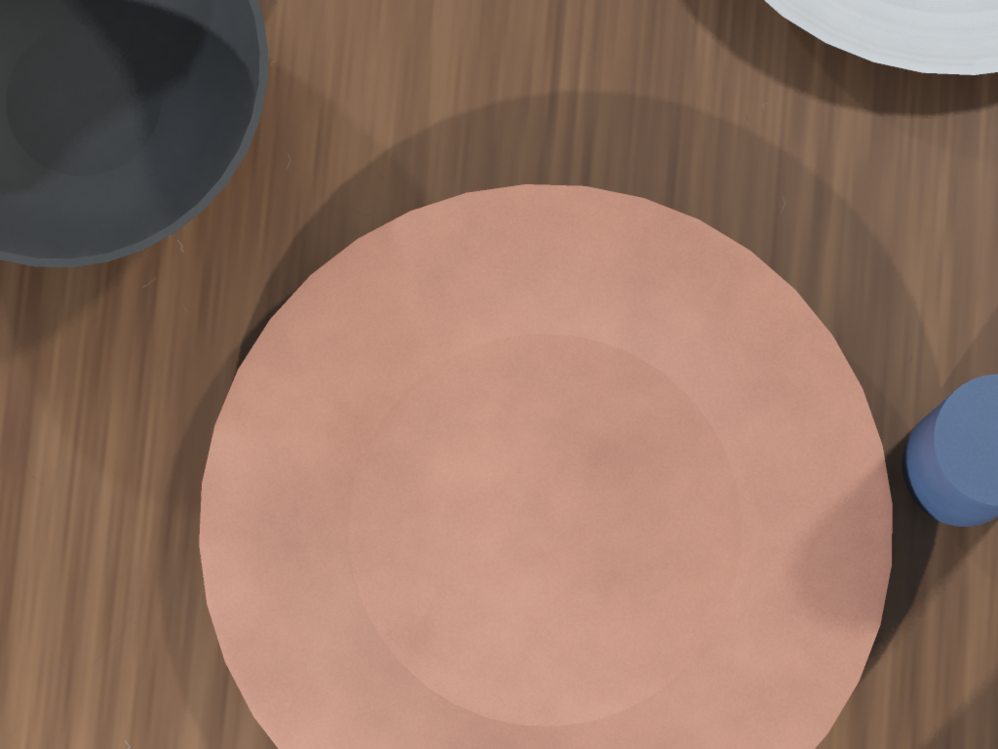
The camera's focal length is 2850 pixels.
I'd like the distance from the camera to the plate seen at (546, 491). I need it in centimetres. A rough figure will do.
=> 102 cm
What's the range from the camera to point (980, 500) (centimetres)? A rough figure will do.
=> 95 cm
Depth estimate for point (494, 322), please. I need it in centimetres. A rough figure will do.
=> 103 cm
